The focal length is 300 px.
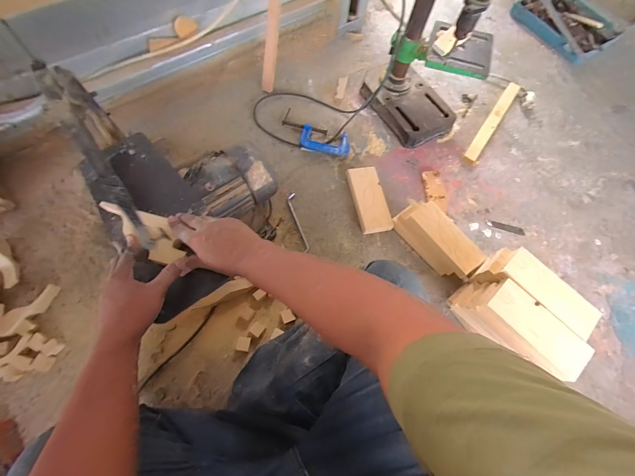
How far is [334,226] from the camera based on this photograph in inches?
29.43

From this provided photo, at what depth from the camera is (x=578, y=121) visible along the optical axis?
3.069 ft

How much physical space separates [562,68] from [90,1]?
1326 millimetres

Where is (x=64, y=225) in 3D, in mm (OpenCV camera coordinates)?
(-563, -28, 663)

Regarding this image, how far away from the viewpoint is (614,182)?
851 millimetres

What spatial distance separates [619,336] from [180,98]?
4.080 feet

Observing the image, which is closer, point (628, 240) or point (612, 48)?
point (628, 240)

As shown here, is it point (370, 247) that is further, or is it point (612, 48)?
point (612, 48)

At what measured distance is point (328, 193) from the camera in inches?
30.53

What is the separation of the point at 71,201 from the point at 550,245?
1.165 metres

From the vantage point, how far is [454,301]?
63.5 centimetres

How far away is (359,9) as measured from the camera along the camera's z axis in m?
0.933

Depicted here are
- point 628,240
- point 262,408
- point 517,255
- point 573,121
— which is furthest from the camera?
point 573,121

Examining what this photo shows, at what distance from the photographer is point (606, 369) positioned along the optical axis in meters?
0.652

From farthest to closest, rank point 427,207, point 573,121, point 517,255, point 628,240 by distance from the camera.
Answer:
point 573,121, point 628,240, point 427,207, point 517,255

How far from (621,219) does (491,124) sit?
16.98 inches

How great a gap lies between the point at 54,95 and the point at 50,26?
0.146 m

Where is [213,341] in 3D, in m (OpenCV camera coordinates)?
(-0.222, 0.219, 0.634)

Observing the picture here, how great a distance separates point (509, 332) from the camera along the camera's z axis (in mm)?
538

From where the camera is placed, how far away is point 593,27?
1.003 metres

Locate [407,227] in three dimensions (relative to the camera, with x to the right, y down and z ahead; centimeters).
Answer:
(21.4, -2.5, 71.1)

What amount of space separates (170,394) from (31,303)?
35.1 centimetres

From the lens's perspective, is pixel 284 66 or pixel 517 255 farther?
pixel 284 66
